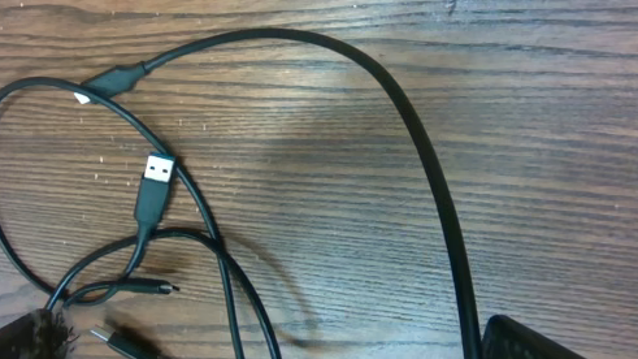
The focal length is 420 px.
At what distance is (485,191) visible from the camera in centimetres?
18.4

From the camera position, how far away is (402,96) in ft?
0.592

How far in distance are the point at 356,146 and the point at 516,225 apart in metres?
0.075

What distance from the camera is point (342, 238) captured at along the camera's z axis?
0.661ft

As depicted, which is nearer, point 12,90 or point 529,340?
point 529,340

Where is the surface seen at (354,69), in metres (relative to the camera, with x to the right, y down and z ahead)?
(0.014, -0.047, 0.181)

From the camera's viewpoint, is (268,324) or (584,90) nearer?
(584,90)

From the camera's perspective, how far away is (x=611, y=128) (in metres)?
0.170

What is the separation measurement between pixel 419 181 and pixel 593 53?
0.256 feet

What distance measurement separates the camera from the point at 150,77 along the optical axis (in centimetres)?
19.9

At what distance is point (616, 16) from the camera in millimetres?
160

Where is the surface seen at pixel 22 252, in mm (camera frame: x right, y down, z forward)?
(-185, 46, 245)

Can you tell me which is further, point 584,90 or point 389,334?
point 389,334

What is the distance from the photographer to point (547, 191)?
180 mm

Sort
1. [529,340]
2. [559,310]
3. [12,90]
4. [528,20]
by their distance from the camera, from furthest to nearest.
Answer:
[12,90] → [559,310] → [528,20] → [529,340]

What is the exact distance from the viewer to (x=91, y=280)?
239 mm

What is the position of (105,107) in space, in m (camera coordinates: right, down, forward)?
(-0.110, -0.037, 0.208)

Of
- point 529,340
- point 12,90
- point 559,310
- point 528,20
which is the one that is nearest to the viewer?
point 529,340

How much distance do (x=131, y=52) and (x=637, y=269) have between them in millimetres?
240

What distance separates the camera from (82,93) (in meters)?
0.202

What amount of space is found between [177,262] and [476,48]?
17.6cm

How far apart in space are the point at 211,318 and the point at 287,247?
65mm

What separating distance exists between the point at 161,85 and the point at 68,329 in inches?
6.80
